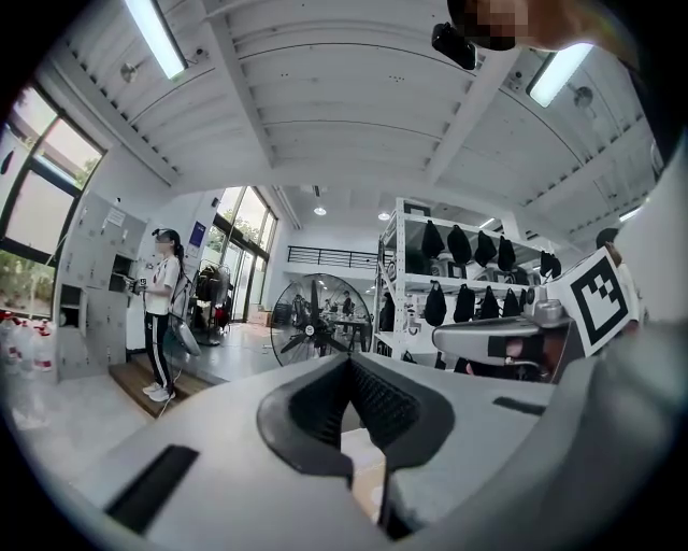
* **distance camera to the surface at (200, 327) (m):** 2.55
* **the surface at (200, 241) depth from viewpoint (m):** 2.66
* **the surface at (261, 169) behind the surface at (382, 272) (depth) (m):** 0.23
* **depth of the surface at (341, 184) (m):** 1.84
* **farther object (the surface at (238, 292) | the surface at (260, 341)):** surface at (238, 292)
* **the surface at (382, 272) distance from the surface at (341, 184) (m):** 1.19
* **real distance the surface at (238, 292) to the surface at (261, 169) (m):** 4.06
